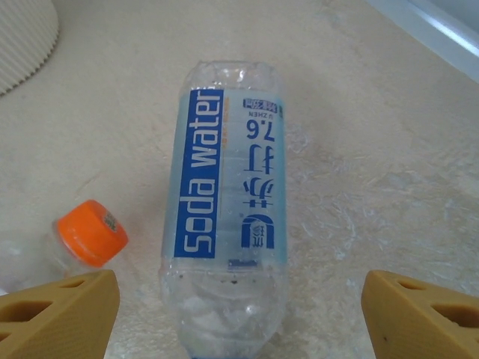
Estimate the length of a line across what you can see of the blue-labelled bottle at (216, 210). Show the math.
Physical size ≈ 5.0 cm
Edges: (167, 210), (285, 210)
Size in the image = 285 − 167 = 118 px
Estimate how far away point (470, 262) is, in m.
0.16
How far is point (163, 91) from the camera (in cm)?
20.7
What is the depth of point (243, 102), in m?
0.13
